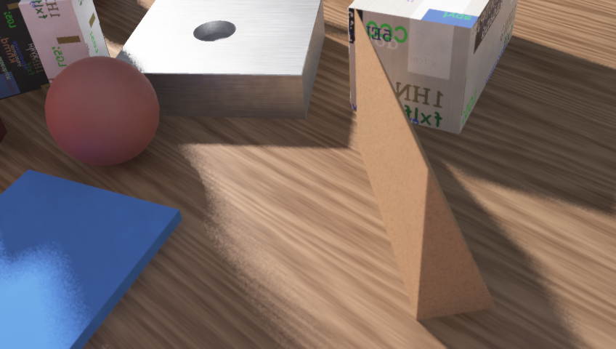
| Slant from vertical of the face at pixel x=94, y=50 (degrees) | 0 |
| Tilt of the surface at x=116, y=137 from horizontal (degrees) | 89 |
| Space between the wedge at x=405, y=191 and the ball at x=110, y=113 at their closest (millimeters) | 103 |
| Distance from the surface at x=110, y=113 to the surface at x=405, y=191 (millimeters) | 152 |
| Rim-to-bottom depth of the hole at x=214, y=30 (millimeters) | 8 |
